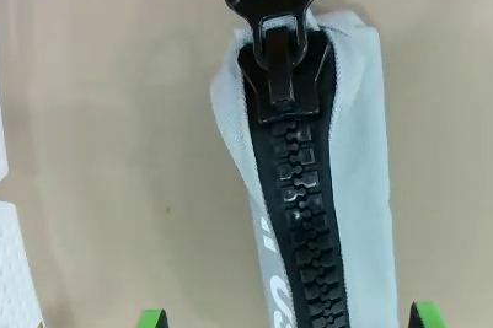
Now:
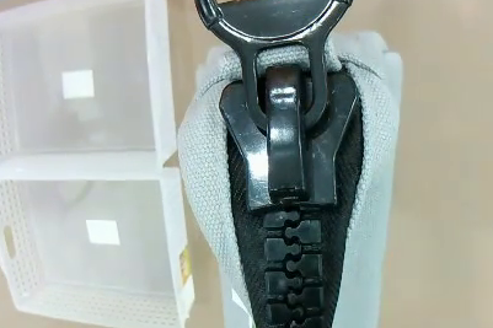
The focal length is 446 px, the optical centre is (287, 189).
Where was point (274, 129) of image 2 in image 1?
moved
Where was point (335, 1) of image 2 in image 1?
moved
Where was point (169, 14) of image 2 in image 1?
out of view
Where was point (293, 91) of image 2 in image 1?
moved
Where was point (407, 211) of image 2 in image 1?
hidden
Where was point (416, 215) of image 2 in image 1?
hidden
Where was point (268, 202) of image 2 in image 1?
moved
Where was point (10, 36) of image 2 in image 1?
out of view
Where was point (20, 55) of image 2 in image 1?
out of view
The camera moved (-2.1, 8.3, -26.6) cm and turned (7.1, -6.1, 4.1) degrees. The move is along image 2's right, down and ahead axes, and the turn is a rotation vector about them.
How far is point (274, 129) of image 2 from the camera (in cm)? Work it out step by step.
In image 1: it moved, so can't triangulate
Depth ≈ 10.4 cm
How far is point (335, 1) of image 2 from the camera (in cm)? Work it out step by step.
In image 1: it moved, so can't triangulate
Depth ≈ 10.6 cm
